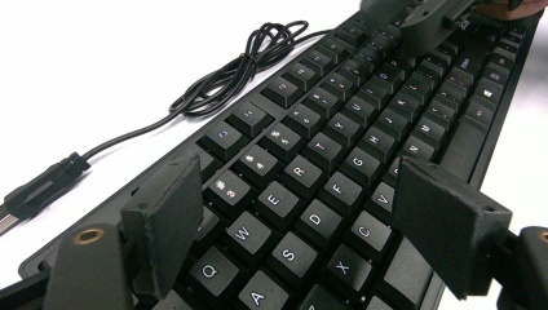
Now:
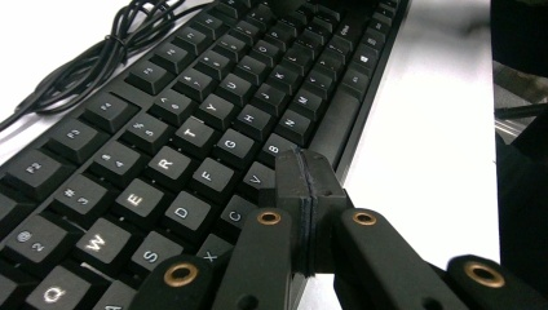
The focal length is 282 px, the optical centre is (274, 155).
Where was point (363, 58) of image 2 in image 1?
[487, 93]
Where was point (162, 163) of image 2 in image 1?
[296, 170]
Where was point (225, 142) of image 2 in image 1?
[353, 160]
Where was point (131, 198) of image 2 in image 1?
[270, 198]
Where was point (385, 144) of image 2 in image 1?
[510, 184]
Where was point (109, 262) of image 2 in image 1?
[253, 253]
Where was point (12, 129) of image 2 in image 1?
[164, 126]
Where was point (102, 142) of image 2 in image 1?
[244, 144]
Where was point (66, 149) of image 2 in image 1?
[217, 146]
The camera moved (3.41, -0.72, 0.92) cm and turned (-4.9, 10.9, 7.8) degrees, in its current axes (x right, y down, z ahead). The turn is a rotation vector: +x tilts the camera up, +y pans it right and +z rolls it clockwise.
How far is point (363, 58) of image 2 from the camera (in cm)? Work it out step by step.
In image 1: (487, 93)
Lens distortion: small
Corrected for the turn = (487, 93) rotated by (4.9, -10.9, -7.8) degrees = (406, 53)
Shift in x = 406 - 363 = 43 px
Pixels from centre = 406 - 274 = 132 px
Depth = (focal length * move right - pixels from centre * move ahead) / shift = (282 * 3.41 - 132 * 0.92) / 43 = (961.62 - 121.44) / 43 = 840.18 / 43 = 19.5 cm
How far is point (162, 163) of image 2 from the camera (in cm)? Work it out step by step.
In image 1: (296, 170)
Lens distortion: small
Corrected for the turn = (296, 170) rotated by (4.9, -10.9, -7.8) degrees = (243, 146)
Shift in x = 243 - 162 = 81 px
Pixels from centre = 243 - 274 = -31 px
Depth = (focal length * move right - pixels from centre * move ahead) / shift = (282 * 3.41 - (-31) * 0.92) / 81 = (961.62 - (-28.52)) / 81 = 990.14 / 81 = 12.2 cm
